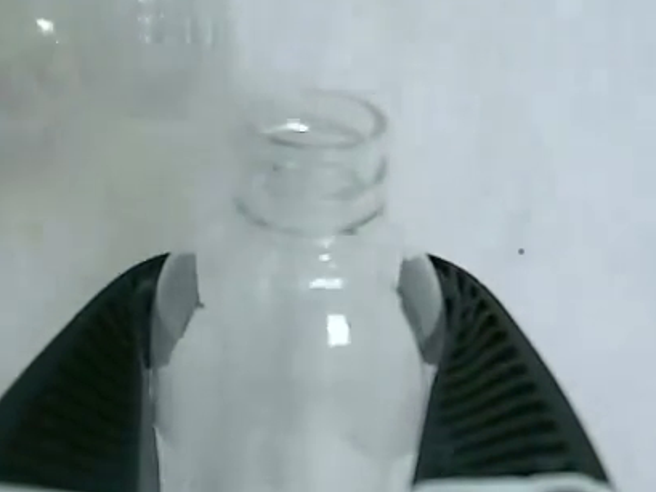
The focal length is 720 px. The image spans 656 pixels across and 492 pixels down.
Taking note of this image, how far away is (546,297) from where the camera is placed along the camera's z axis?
0.520ft

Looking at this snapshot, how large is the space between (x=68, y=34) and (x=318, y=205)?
0.06 m

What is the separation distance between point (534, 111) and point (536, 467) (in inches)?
3.20

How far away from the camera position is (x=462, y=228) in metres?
0.15

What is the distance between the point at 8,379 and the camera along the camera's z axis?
16.3 cm

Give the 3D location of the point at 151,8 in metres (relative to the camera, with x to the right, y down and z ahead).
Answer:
(-0.034, -0.046, 0.138)

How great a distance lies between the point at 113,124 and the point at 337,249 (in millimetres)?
53

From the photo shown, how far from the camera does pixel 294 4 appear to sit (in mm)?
138

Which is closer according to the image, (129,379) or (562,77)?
(129,379)

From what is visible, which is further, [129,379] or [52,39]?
[52,39]

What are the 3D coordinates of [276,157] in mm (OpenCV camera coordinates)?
(-10, -18, 146)

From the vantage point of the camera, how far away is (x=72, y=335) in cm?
10.8

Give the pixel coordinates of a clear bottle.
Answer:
[303,340]

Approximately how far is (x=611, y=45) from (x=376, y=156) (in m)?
0.05

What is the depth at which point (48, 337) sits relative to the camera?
0.16 m

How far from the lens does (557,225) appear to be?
15.3cm

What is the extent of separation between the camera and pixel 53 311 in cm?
15.9
